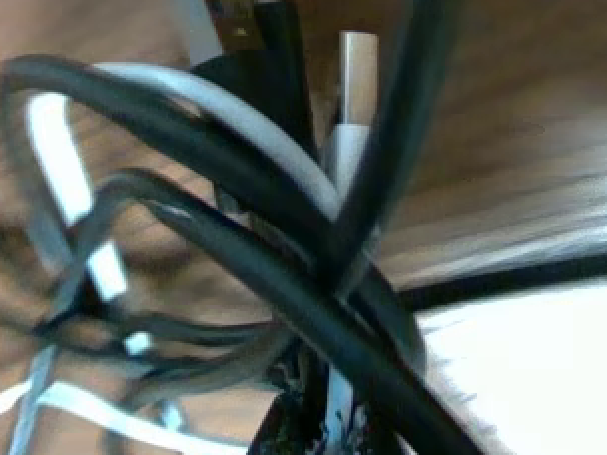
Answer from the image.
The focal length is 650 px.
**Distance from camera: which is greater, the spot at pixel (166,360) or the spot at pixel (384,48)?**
The spot at pixel (166,360).

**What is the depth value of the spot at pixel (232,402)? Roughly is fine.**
14 centimetres.

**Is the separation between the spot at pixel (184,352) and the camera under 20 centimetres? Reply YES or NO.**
YES.

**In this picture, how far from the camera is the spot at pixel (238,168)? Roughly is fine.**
9 centimetres.

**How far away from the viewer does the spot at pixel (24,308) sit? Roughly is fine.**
15 centimetres.

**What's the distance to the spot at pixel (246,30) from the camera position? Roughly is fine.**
9 centimetres.

